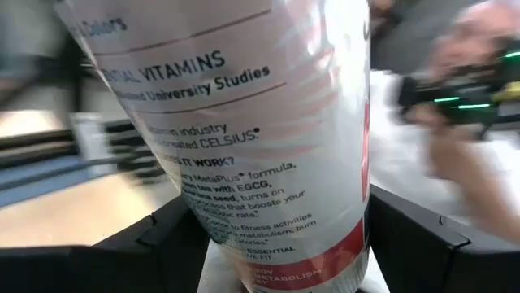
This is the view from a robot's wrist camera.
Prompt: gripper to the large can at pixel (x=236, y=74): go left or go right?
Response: left

